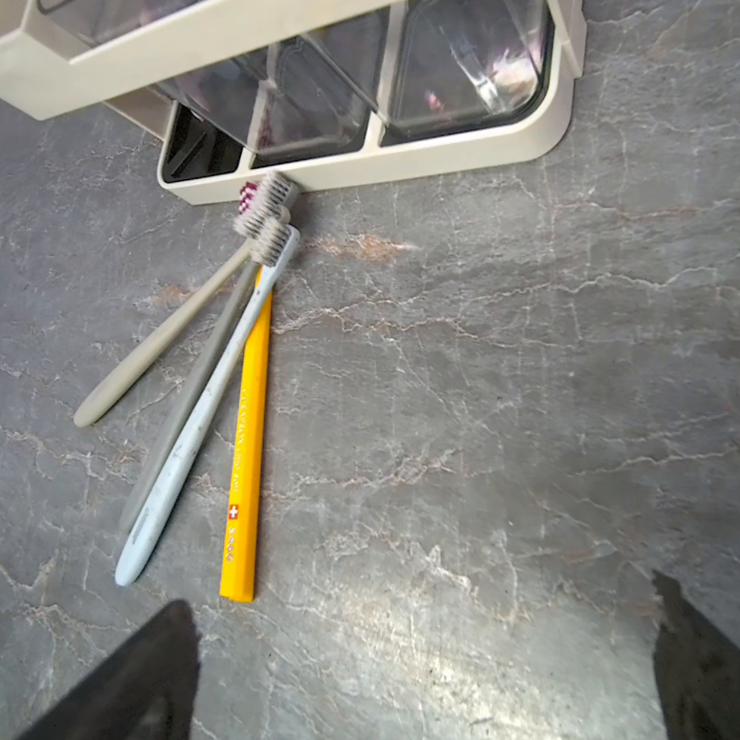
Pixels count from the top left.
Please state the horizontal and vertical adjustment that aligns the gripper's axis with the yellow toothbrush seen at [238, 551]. 7.8 centimetres left, then 8.0 centimetres down
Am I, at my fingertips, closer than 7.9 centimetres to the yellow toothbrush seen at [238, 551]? No
